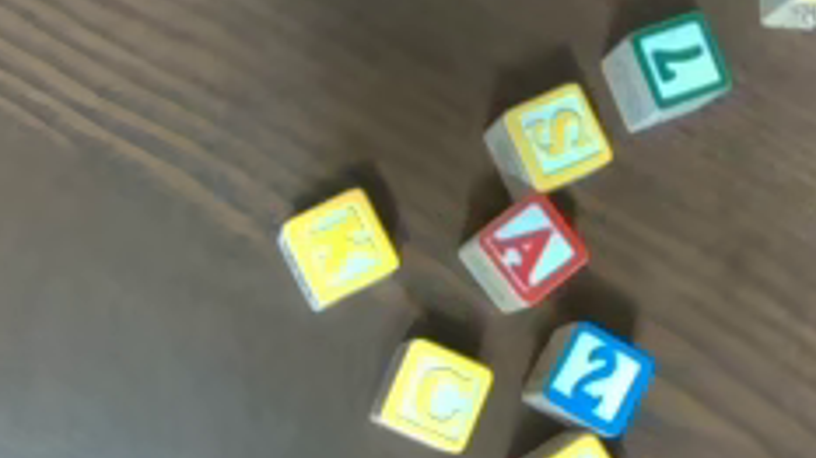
To reach the yellow cube near x=439, y=382, which way would the blue-lettered cube near x=586, y=379 need to slide across the image, right or left? left
Is the yellow cube near x=439, y=382 narrow enough to go between the gripper's fingers at their full opening of 0.02 m? True or false? False
Is a finger opening of 0.053 m wide enough for the blue-lettered cube near x=586, y=379? True or false? True
